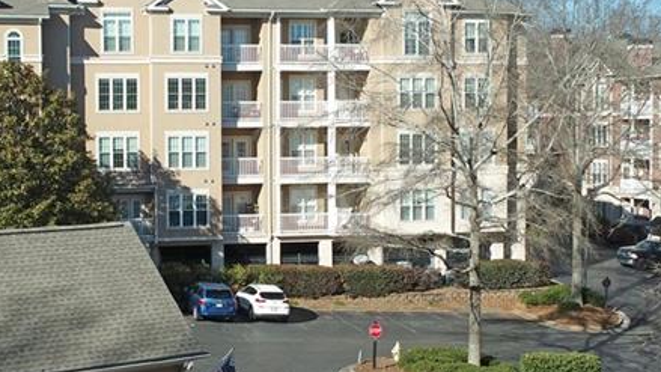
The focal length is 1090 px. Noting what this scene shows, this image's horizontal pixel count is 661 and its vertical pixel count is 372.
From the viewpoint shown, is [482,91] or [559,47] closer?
[482,91]

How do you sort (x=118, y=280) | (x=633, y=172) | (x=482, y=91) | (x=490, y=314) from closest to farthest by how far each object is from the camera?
(x=118, y=280) < (x=482, y=91) < (x=490, y=314) < (x=633, y=172)

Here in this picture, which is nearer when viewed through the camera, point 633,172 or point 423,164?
point 423,164

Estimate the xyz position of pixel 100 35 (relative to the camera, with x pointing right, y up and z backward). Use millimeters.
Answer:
(-10214, 6688, -47664)

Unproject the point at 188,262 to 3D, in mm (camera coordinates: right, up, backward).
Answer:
(-6492, -3518, -49321)

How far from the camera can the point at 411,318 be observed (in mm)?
45225

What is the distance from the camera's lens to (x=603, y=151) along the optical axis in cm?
4734

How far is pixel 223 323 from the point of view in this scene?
42.2 m

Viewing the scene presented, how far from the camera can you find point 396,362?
35671 millimetres

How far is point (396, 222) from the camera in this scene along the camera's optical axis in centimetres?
5109

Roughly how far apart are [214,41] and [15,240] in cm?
2741

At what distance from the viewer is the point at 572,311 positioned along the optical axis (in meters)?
46.7

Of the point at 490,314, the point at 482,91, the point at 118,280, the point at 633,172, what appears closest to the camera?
the point at 118,280

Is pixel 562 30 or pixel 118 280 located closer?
pixel 118 280

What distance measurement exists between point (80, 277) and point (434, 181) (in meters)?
28.4

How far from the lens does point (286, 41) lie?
5077 cm

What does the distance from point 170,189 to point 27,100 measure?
11298mm

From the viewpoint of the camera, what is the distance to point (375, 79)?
50.9 m

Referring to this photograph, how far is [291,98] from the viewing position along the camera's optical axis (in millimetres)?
51338

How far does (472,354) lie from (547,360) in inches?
92.5

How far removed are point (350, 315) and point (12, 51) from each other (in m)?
18.0

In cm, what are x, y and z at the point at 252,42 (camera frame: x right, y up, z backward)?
(-370, 669, -5109)

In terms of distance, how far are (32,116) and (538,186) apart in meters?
26.6
